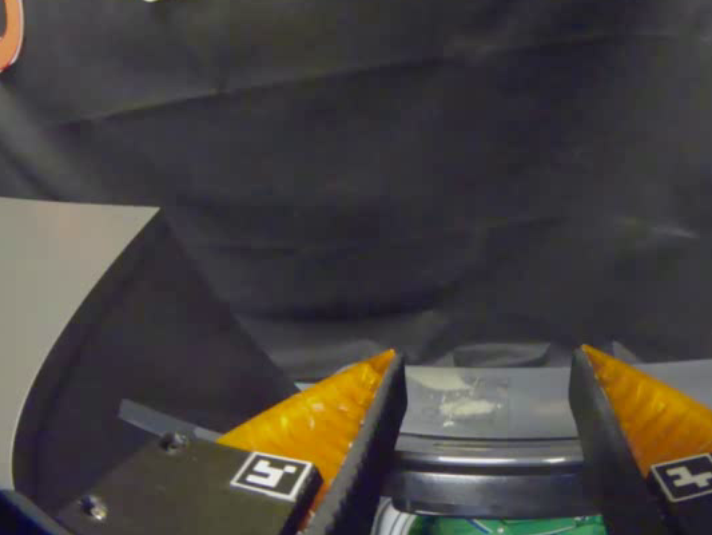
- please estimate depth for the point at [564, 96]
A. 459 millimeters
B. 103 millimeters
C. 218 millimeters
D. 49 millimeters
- A
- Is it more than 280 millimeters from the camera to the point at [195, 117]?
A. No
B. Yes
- B
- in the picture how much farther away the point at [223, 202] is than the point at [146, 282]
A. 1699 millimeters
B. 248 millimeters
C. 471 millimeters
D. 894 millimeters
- C
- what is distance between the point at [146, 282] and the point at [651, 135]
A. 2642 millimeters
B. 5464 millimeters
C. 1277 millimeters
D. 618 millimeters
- D
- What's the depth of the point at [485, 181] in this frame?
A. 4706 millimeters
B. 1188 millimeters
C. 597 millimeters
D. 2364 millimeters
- C
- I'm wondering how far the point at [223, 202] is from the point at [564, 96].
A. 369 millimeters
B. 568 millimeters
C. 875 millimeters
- B
